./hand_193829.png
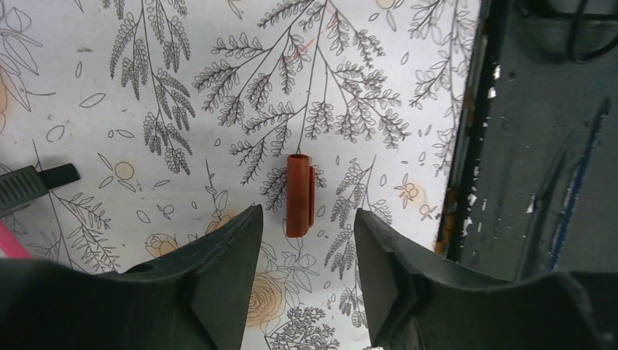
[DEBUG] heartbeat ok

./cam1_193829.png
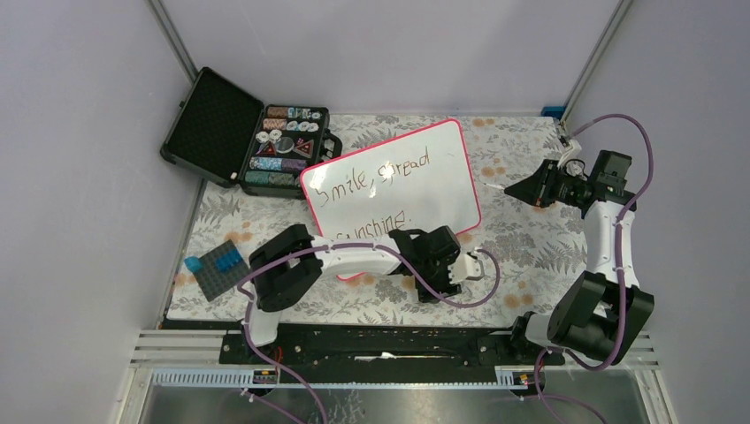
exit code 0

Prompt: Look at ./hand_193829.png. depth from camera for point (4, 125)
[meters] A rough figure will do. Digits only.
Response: 0.14

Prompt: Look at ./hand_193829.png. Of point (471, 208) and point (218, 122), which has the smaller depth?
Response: point (218, 122)

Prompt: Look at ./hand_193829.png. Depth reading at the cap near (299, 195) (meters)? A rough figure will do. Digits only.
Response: 0.16

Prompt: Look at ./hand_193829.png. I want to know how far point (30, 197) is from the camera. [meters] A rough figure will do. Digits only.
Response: 0.13

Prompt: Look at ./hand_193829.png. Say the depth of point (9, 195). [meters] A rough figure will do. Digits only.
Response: 0.12

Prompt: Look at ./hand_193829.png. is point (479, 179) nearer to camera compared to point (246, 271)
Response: no

